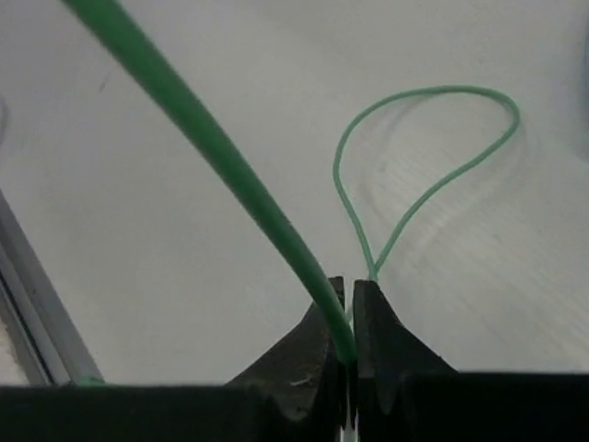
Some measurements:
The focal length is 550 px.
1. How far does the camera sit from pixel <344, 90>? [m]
Approx. 0.35 m
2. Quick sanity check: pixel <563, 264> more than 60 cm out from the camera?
No
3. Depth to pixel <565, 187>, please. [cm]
Approx. 27 cm
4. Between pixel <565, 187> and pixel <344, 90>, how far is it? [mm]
Approx. 151 mm
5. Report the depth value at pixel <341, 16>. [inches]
Approx. 15 in
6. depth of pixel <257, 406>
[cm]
Approx. 4 cm
